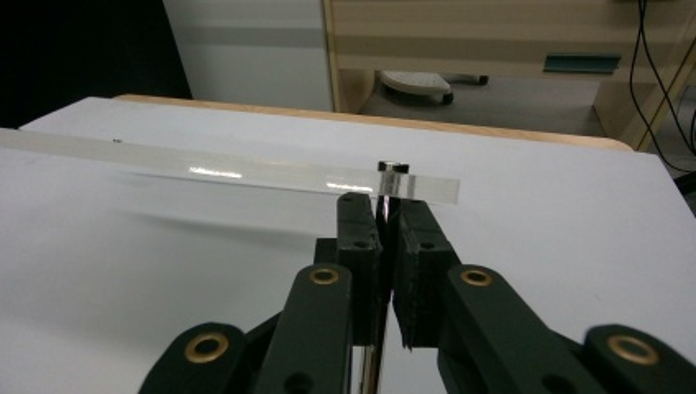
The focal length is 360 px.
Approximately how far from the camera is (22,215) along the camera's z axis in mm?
345

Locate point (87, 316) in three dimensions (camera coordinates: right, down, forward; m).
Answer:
(-0.181, 0.083, 0.247)

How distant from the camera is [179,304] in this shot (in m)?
0.250

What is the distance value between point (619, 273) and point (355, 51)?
4.369 feet

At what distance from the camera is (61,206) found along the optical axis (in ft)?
1.160

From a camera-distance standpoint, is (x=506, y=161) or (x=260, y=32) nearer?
(x=506, y=161)

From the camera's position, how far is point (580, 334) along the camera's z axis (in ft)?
0.693

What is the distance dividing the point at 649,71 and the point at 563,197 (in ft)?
3.884

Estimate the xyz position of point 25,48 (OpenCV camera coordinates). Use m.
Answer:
(-0.938, -0.432, 1.035)

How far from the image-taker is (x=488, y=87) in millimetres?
1917

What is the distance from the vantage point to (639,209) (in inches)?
11.47

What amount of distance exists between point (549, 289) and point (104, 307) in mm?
308

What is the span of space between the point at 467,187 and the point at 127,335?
0.952 feet

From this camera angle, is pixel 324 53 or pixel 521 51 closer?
pixel 521 51

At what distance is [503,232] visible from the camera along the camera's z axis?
283mm

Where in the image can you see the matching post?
[383,191]

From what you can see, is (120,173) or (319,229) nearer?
(319,229)

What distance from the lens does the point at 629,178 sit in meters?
0.324
